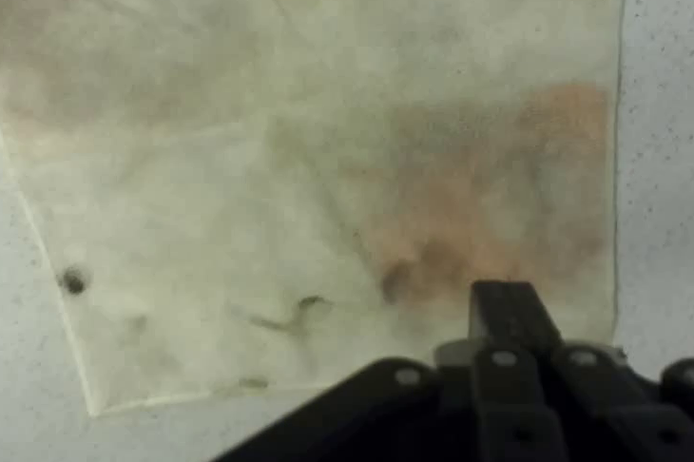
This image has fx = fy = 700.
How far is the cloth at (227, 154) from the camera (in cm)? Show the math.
Real size ~ 29.0 cm
Edge pixels: (8, 154), (611, 154)
Apparent size = 611 - 8 = 603 px
Distance = focal length * real size / apparent size = 700 * 29.0 / 603 = 33.7 cm
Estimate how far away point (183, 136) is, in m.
0.334
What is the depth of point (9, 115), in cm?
33.1
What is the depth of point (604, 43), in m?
0.310
